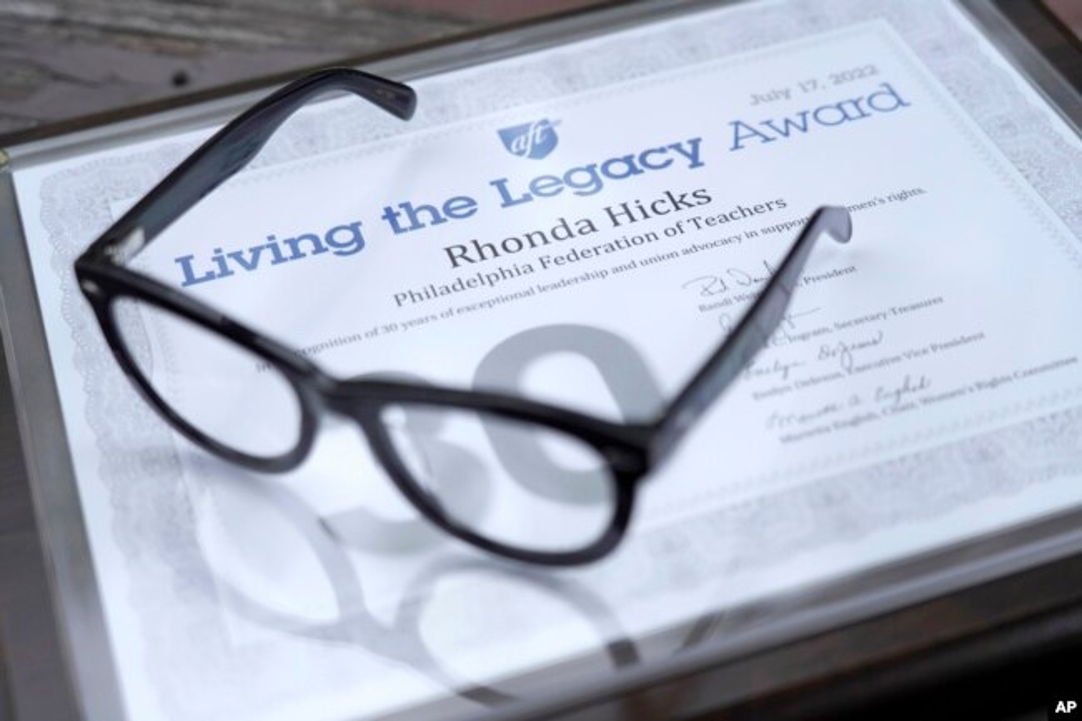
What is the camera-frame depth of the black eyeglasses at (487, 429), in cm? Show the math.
Edges: (116, 219), (727, 391)
Actual size across the line of sight ≈ 14.8 cm
Apparent size = √((727 − 116)² + (391 − 219)²) = 635 px
Focal length ≈ 1510 px
Distance from the camera = focal length × actual size ÷ apparent size = 1510 × 14.8 ÷ 635 = 35.2 cm
